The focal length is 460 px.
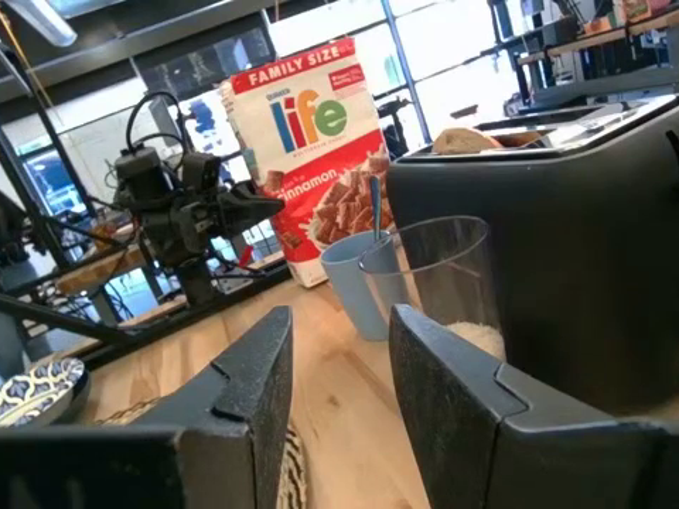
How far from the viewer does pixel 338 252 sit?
1.690 feet

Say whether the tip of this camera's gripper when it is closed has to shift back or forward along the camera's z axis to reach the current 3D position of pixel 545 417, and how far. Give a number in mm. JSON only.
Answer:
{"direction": "back", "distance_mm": 47}

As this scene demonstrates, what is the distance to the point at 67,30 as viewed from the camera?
351.8cm

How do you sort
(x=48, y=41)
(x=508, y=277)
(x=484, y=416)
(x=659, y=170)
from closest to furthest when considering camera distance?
(x=484, y=416)
(x=659, y=170)
(x=508, y=277)
(x=48, y=41)

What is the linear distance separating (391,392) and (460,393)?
0.340 metres

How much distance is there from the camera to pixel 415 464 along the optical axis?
1.041ft

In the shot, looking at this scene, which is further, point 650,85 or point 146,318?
point 650,85

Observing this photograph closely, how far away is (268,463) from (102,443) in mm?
44

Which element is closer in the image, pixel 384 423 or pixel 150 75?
pixel 384 423

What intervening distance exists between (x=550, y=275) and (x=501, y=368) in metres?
0.228

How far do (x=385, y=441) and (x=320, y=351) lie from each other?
0.179 metres

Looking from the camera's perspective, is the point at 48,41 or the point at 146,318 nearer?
the point at 146,318

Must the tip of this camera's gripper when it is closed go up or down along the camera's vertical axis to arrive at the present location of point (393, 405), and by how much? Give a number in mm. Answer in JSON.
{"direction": "down", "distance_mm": 106}

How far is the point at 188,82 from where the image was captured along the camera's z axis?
397.0 centimetres

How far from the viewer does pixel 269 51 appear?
4116mm

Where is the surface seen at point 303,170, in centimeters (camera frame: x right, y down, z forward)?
(-5.4, -12.4, 67.6)

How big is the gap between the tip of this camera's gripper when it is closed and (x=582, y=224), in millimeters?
197

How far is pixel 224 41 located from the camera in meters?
3.998

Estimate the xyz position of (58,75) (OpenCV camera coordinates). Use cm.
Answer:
(-237.5, -151.6, 370.7)

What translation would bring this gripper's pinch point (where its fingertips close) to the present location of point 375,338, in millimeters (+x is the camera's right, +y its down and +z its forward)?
(35, 71, 388)

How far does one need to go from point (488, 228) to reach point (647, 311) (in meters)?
0.098

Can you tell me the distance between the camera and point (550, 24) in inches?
136.78

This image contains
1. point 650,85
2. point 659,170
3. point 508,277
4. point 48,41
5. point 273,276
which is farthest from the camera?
point 48,41

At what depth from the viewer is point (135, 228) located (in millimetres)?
625

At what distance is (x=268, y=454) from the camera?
2.83 inches

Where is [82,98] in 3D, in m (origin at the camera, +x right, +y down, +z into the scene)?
(-2.228, -1.358, 3.822)

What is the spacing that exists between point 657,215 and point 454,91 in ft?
14.961
